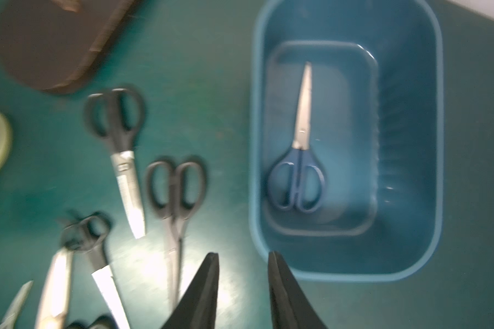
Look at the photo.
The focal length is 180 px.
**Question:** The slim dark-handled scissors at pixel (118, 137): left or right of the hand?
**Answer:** Left.

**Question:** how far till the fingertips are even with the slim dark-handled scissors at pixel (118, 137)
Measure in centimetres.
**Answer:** ~15.1 centimetres.

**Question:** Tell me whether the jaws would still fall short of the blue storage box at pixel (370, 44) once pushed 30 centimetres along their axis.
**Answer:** No.

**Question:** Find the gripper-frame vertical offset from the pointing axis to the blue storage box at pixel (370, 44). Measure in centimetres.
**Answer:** 10.7 centimetres up.

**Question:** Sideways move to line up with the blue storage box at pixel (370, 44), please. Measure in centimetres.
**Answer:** 14.8 centimetres to the right.

